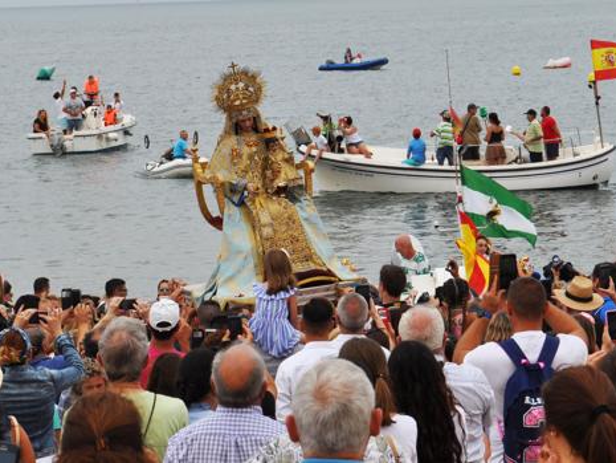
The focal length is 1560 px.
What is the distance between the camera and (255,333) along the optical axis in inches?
426

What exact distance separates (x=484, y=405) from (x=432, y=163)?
27537mm

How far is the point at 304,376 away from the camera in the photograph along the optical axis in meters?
5.60

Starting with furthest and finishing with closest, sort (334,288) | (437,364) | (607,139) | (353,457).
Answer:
1. (607,139)
2. (334,288)
3. (437,364)
4. (353,457)

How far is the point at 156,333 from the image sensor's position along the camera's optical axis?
8800mm

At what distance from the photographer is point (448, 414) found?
6878mm

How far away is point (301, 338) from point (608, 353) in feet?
14.5

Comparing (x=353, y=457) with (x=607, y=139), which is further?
(x=607, y=139)

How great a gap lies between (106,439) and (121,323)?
2.22 metres

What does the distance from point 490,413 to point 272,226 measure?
8611 mm

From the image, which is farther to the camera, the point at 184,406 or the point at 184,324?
the point at 184,324

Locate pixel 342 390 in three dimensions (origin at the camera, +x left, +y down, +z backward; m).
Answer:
(-0.12, 0.55, -5.39)

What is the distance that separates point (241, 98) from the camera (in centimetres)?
1555

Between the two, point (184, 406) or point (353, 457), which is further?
point (184, 406)

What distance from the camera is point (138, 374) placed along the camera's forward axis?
7.37 metres

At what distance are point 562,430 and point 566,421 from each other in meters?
0.04

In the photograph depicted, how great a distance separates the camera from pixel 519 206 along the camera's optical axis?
60.7 ft

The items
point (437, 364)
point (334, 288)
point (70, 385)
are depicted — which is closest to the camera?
point (437, 364)

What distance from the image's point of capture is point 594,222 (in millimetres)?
31772

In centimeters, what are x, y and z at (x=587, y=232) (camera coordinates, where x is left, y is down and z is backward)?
(-545, 3, -3050)

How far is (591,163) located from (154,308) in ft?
87.2

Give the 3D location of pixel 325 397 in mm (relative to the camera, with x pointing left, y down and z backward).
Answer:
(-59, 570, -5373)

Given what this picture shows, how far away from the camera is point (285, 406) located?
25.2 feet
